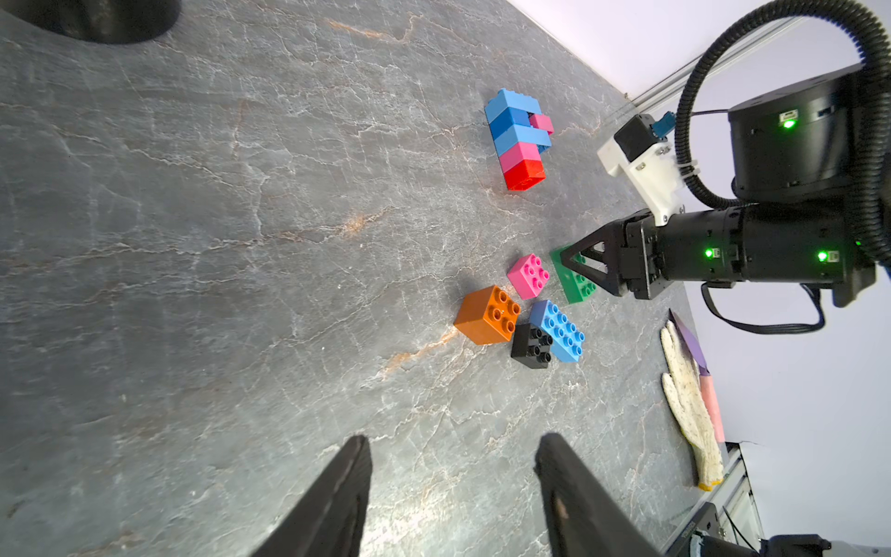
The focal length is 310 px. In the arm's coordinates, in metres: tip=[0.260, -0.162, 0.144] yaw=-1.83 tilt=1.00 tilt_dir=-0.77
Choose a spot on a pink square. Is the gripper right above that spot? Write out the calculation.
Pink square: at (539, 120)
Going straight down, the gripper lands at: (321, 424)
Gap right in the image ≈ 0.197 m
Gap up in the image ≈ 0.304 m
Image right, in the arm's axes = (cos(yaw), sin(yaw)) = (cos(-1.83), sin(-1.83)) = (-0.256, -0.967)
Image up, in the arm's axes = (-sin(yaw), cos(yaw)) = (0.967, -0.256)
Move = gap right × image right + gap up × image up = 0.197 × (-0.256, -0.967) + 0.304 × (0.967, -0.256) = (0.244, -0.268) m
Goal = tip + move = (0.260, -0.162) + (0.244, -0.268) = (0.504, -0.430) m
Distance to move = √(0.244² + (-0.268)²) = 0.362 m
Lined up (within 0.02 m)? 0.362 ≥ 0.02, so no
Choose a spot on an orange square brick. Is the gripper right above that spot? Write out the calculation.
Orange square brick: at (490, 312)
Going straight down, the gripper lands at: (321, 424)
Gap right in the image ≈ 0.108 m
Gap up in the image ≈ 0.074 m
Image right, in the arm's axes = (cos(yaw), sin(yaw)) = (cos(-1.83), sin(-1.83)) = (-0.256, -0.967)
Image up, in the arm's axes = (-sin(yaw), cos(yaw)) = (0.967, -0.256)
Move = gap right × image right + gap up × image up = 0.108 × (-0.256, -0.967) + 0.074 × (0.967, -0.256) = (0.044, -0.123) m
Goal = tip + move = (0.260, -0.162) + (0.044, -0.123) = (0.304, -0.285) m
Distance to move = √(0.044² + (-0.123)²) = 0.131 m
Lined up (within 0.02 m)? 0.131 ≥ 0.02, so no
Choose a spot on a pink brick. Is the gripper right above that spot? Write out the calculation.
Pink brick: at (527, 275)
Going straight down, the gripper lands at: (321, 424)
Gap right in the image ≈ 0.175 m
Gap up in the image ≈ 0.121 m
Image right, in the arm's axes = (cos(yaw), sin(yaw)) = (cos(-1.83), sin(-1.83)) = (-0.256, -0.967)
Image up, in the arm's axes = (-sin(yaw), cos(yaw)) = (0.967, -0.256)
Move = gap right × image right + gap up × image up = 0.175 × (-0.256, -0.967) + 0.121 × (0.967, -0.256) = (0.072, -0.200) m
Goal = tip + move = (0.260, -0.162) + (0.072, -0.200) = (0.332, -0.362) m
Distance to move = √(0.072² + (-0.200)²) = 0.213 m
Lined up (within 0.02 m)? 0.213 ≥ 0.02, so no
